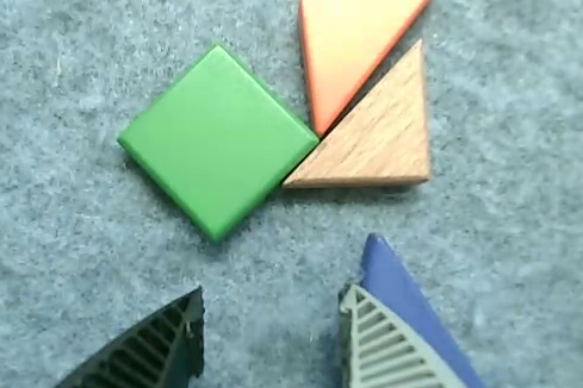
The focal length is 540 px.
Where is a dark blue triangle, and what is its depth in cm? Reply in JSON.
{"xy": [385, 266], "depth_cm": 12.5}
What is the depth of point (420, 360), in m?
0.096
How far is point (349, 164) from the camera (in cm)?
12.7
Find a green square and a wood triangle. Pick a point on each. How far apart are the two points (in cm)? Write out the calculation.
Green square: at (217, 141), depth ≈ 12.8 cm
Wood triangle: at (378, 138), depth ≈ 12.7 cm
Gap across the image ≈ 3.8 cm
Depth gap = 12.8 - 12.7 = 0.1 cm
Total distance = sqrt(gap across the image^2 + depth gap^2) = sqrt(3.8^2 + 0.1^2) = 3.8 cm
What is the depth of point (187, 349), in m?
0.114
